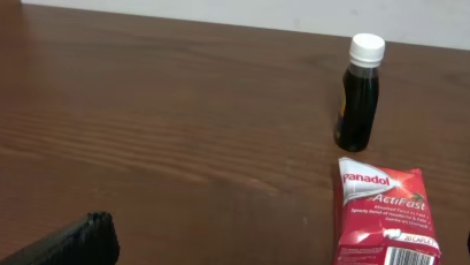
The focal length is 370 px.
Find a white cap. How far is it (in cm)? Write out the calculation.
Location: (367, 44)
Edge pixels: (349, 50), (384, 50)
Size in pixels = 384 − 349 = 35 px
Physical size ≈ 2.9 cm
Distance from the camera = focal length × physical size / size in pixels = 370 × 2.9 / 35 = 30.7 cm
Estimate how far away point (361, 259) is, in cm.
25.5
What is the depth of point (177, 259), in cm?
26.2
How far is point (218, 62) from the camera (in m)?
0.513
